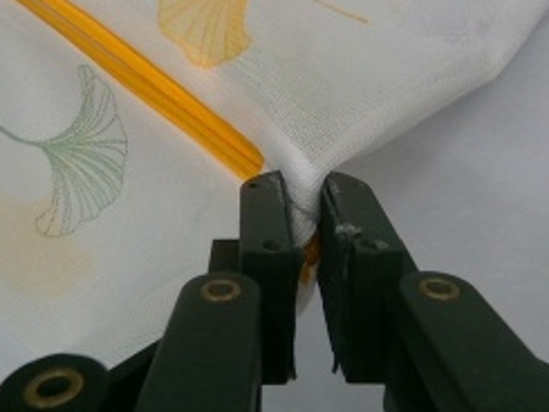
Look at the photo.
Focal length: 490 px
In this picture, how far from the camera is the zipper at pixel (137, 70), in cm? The zipper at pixel (137, 70) sits about 15.9 cm away.
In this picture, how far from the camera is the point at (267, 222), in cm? The point at (267, 222) sits about 8.4 cm away.
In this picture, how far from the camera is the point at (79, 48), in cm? The point at (79, 48) sits about 17.4 cm away.
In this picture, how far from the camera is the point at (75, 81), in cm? The point at (75, 81) sits about 17.7 cm away.
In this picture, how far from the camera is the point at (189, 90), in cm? The point at (189, 90) sits about 14.0 cm away.
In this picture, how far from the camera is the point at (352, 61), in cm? The point at (352, 61) sits about 13.6 cm away.
